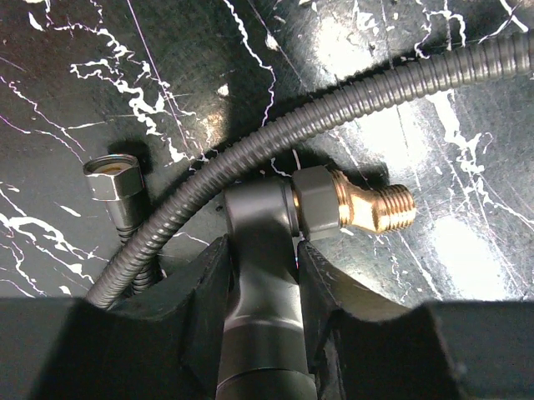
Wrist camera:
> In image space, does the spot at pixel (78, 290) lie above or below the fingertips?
below
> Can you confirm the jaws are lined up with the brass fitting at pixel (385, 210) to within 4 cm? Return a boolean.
false
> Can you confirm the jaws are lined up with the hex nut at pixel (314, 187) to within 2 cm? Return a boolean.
false
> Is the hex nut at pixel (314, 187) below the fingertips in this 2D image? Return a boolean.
false
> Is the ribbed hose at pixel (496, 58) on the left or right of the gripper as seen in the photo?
right
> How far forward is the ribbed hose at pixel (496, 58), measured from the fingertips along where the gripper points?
approx. 2.4 cm
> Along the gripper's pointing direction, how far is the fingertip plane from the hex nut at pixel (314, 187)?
approx. 0.5 cm
